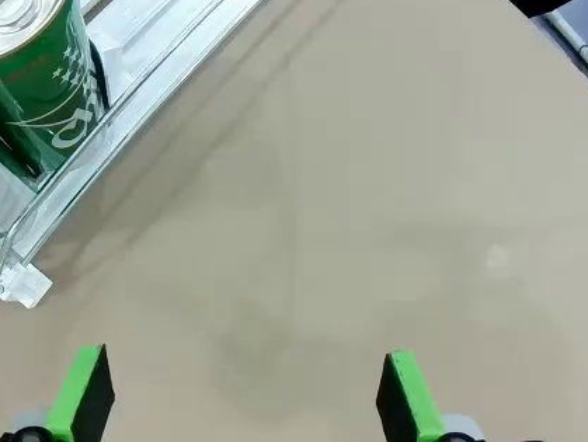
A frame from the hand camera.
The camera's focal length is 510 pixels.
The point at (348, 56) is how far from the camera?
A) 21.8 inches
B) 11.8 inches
B) 11.8 inches

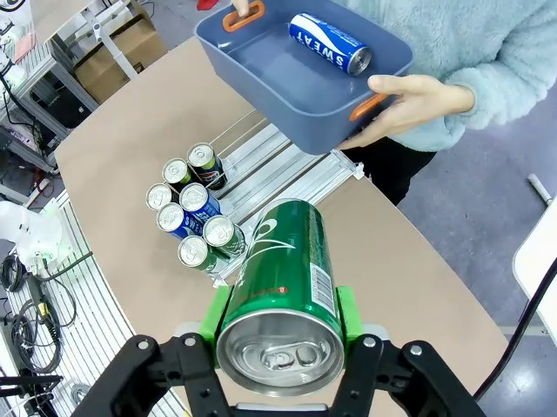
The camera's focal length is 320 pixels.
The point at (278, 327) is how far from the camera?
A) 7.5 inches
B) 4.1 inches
B) 4.1 inches

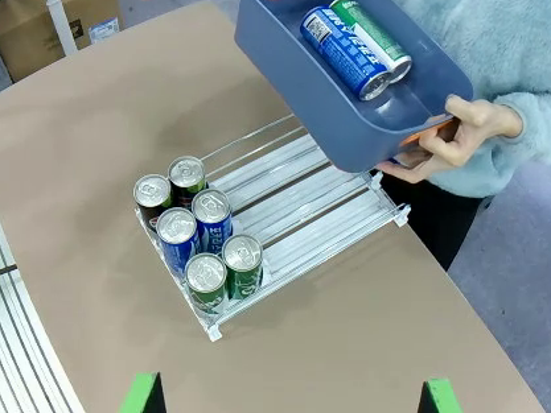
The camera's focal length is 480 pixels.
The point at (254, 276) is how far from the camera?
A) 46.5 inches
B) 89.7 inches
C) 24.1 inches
C) 24.1 inches

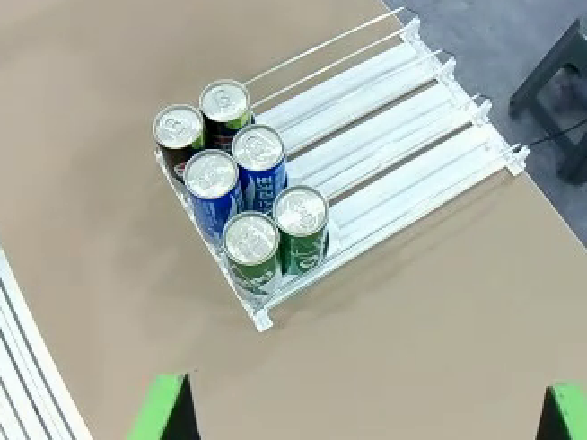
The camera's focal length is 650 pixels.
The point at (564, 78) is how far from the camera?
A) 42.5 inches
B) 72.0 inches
B) 72.0 inches

